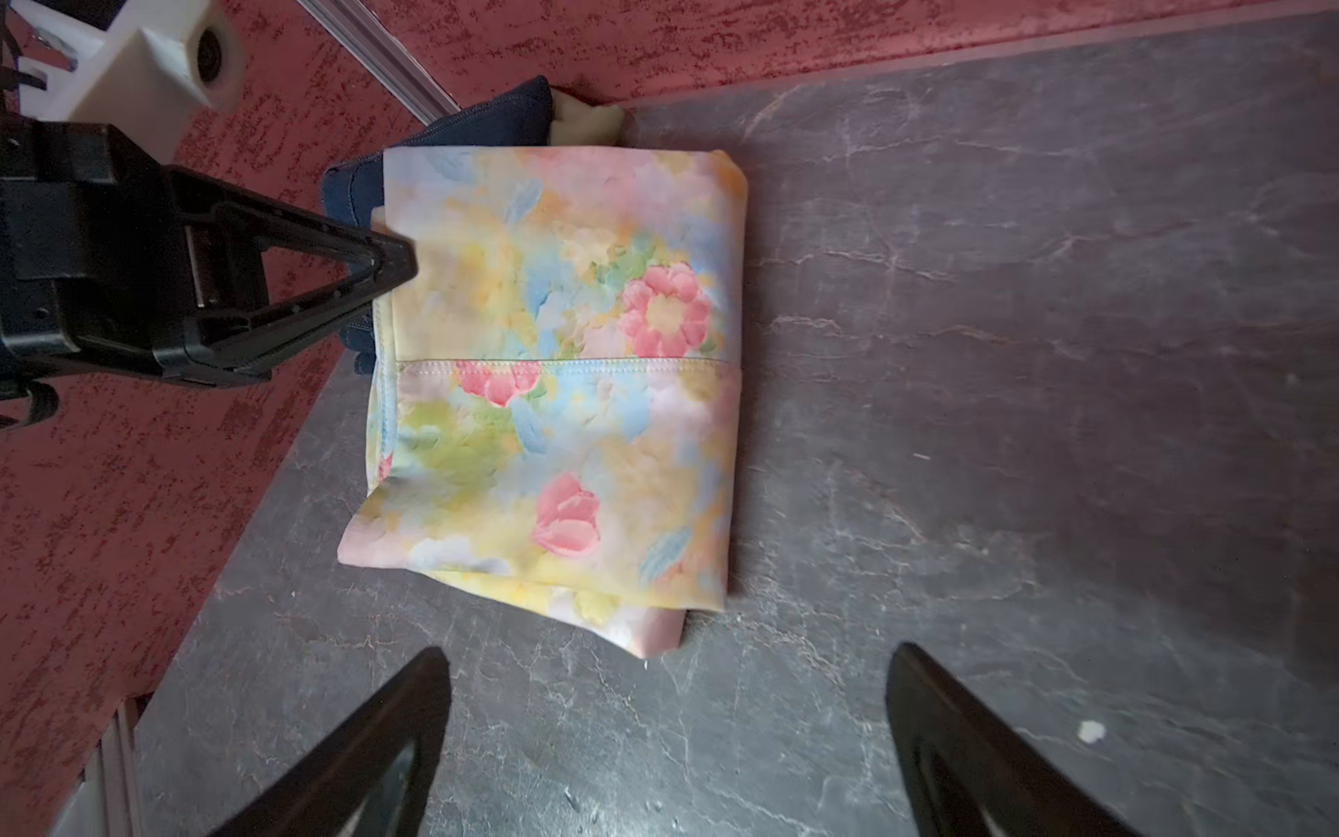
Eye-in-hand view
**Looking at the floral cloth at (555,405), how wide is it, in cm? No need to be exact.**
21 cm, roughly.

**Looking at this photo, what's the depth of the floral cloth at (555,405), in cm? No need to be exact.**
Roughly 25 cm.

